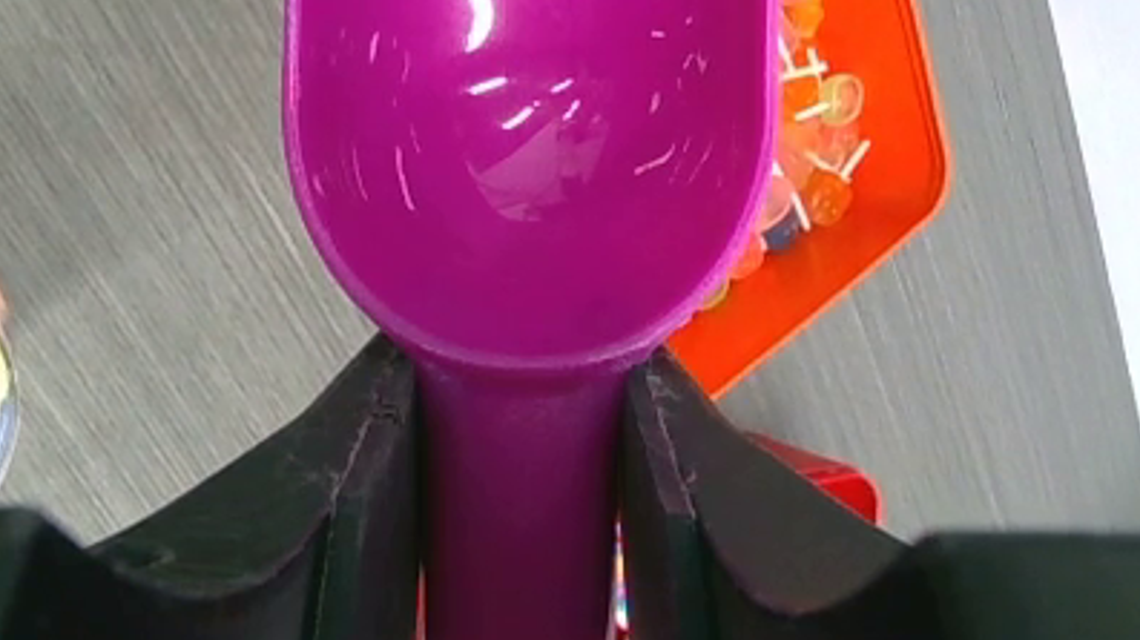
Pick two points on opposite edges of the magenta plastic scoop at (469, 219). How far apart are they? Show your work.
True span ~ 5.0 cm
Edges: (304, 218), (746, 222)
Span in pixels = sqrt((746 - 304)**2 + (222 - 218)**2) = 442 px
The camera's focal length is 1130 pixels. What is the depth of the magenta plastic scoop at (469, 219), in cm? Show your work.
Distance = focal length * true span / span in pixels = 1130 * 5.0 / 442 = 12.8 cm
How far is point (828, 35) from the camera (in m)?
0.462
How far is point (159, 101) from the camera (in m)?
0.325
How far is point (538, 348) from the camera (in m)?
0.121
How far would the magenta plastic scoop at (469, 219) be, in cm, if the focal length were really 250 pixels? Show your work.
Distance = focal length * true span / span in pixels = 250 * 5.0 / 442 = 2.8 cm
